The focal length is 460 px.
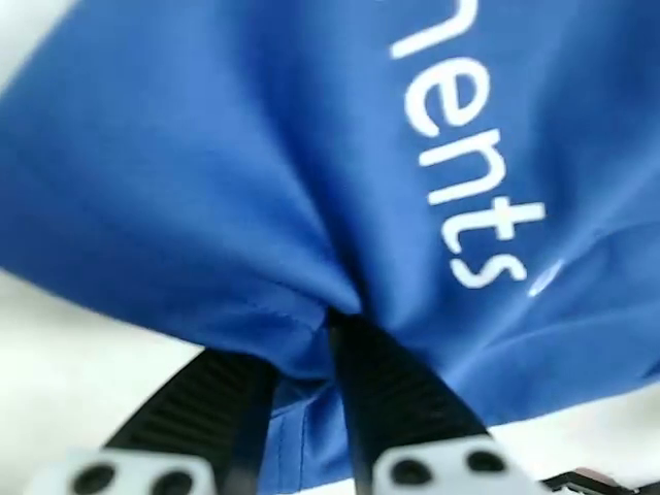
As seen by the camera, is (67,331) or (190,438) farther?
(67,331)

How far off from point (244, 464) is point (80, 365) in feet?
0.16

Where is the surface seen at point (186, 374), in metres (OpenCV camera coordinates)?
(-0.030, 0.026, 0.097)

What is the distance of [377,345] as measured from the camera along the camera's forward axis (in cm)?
10.8

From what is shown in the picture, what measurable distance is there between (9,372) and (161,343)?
1.34 inches

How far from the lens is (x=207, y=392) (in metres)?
0.09

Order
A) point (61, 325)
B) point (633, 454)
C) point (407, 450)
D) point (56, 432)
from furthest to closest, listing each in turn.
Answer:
point (633, 454) > point (56, 432) > point (61, 325) > point (407, 450)

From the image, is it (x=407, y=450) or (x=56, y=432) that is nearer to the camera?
(x=407, y=450)

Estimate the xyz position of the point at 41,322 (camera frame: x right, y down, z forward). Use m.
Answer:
(-0.062, 0.016, 0.101)

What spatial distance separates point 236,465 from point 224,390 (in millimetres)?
16

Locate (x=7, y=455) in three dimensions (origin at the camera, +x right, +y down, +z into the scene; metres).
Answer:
(-0.089, 0.058, 0.128)

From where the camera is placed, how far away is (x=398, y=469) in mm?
75

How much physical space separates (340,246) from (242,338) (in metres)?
0.03

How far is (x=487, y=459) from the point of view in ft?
0.25

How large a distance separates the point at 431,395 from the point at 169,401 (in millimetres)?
51

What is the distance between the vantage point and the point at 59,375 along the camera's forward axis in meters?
0.11

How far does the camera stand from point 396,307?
0.11 meters

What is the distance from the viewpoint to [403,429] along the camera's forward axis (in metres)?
0.08

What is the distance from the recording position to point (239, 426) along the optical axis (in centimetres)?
8.6

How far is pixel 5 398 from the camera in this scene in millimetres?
112

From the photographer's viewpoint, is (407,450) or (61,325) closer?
(407,450)

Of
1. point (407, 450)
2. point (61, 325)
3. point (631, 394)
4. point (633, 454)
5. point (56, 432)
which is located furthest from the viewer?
point (633, 454)

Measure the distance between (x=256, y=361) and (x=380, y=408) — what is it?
31mm
